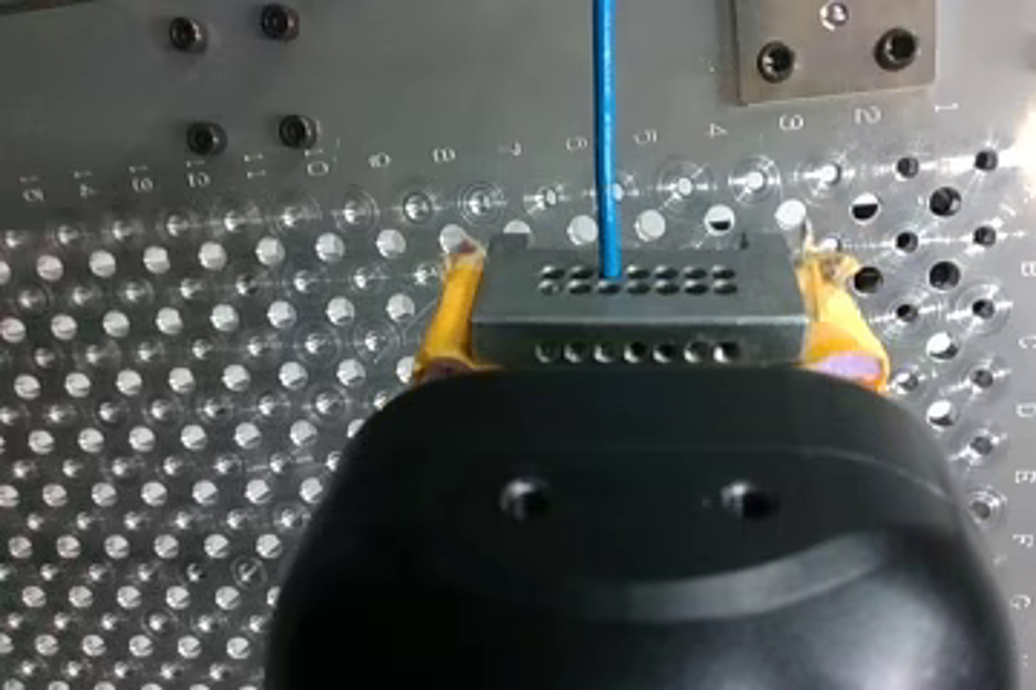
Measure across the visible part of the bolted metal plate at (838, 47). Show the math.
Physical span ≈ 5.1 cm
Edges: (735, 53), (933, 53)
Span in pixels = 933 - 735 = 198 px
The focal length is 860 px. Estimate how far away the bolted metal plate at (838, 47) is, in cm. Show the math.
Depth = focal length × physical span / span in pixels = 860 × 5.1 / 198 = 22.2 cm
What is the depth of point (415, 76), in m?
0.251
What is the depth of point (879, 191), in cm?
23.8
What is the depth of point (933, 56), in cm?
22.3
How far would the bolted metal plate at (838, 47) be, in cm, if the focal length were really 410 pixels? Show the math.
Depth = focal length × physical span / span in pixels = 410 × 5.1 / 198 = 10.6 cm
